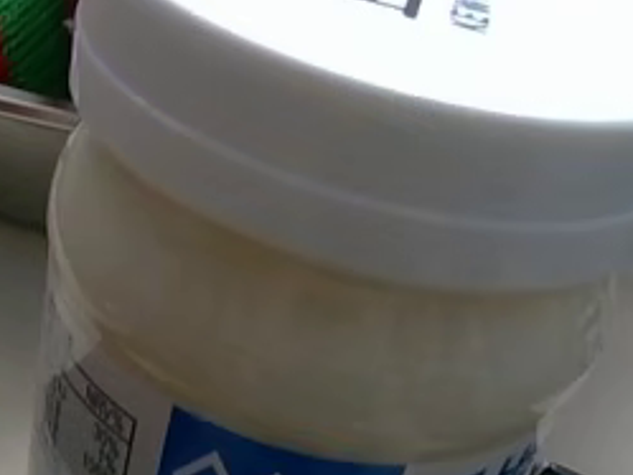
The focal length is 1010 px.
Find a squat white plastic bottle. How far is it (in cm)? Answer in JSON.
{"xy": [385, 138], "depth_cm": 7.0}
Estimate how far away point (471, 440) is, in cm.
9.0
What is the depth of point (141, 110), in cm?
7.8
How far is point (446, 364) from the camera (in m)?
0.08
